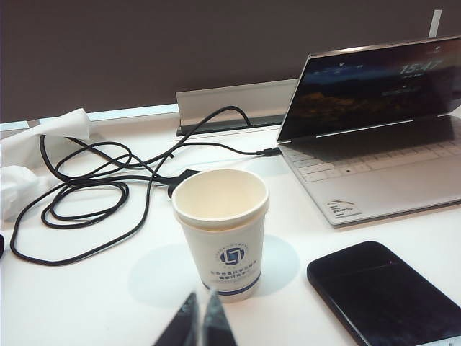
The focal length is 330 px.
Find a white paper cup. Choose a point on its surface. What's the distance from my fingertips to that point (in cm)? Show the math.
Where the fingertips would meet: at (204, 305), depth ≈ 9.5 cm
White paper cup: at (221, 230), depth ≈ 22.2 cm
Forward = object depth - fingertip depth = 22.2 - 9.5 = 12.7 cm
Right of the fingertips ≈ -0.1 cm
Down from the fingertips ≈ 0.0 cm
Total distance = √(forward² + right² + down²) = √(12.7² + (-0.1)² + 0.0²) = 12.7 cm
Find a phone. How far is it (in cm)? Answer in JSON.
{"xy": [385, 292], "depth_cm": 25.6}
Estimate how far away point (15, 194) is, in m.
0.432
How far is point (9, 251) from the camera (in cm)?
36.1
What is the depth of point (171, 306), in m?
0.277
